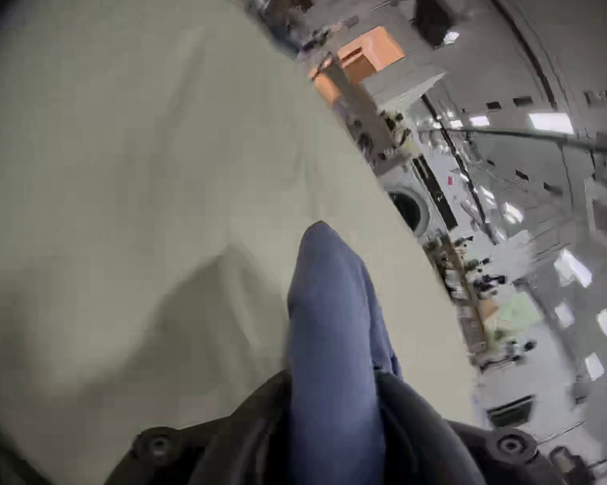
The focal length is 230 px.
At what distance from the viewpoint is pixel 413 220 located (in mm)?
1428

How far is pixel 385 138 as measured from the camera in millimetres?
1332

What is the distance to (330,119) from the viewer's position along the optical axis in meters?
0.865

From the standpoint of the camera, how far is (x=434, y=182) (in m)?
1.252

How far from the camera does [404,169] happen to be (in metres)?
1.283

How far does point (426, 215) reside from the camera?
4.450 feet
